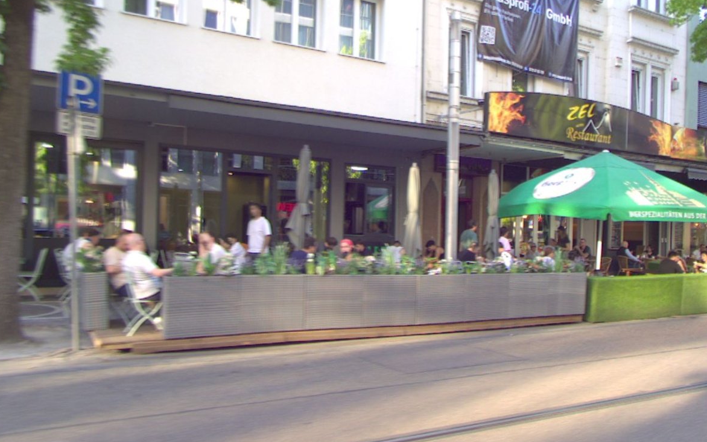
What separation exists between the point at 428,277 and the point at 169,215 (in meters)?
10.2

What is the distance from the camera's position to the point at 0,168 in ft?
24.2

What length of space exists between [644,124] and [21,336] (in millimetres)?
16156

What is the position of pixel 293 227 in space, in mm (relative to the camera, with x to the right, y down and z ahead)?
(-924, 108, 9209)

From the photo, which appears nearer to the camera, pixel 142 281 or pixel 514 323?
pixel 142 281

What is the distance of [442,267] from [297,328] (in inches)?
106

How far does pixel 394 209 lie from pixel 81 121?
27.8 feet

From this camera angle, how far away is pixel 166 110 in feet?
38.4

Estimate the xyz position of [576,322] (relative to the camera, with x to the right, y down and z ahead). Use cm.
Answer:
(395, 173, 1043)

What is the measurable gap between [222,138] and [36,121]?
3.62m

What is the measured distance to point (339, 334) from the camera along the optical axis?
28.5ft

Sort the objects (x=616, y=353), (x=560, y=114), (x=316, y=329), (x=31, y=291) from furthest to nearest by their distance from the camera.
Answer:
(x=560, y=114)
(x=31, y=291)
(x=316, y=329)
(x=616, y=353)

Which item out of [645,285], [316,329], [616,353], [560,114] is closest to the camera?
[616,353]

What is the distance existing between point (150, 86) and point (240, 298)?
4.45 m

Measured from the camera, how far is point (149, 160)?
12.5 metres

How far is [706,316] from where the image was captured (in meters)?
11.4

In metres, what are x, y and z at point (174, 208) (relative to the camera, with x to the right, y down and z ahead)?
(-5.61, -0.36, 18.72)

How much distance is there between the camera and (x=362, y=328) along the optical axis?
8.86 metres

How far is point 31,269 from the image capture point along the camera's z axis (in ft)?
35.3

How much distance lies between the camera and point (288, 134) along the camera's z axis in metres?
14.0

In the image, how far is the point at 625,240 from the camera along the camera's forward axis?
22.5 metres

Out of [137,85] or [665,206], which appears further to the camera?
[665,206]

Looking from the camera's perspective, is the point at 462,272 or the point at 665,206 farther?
the point at 665,206
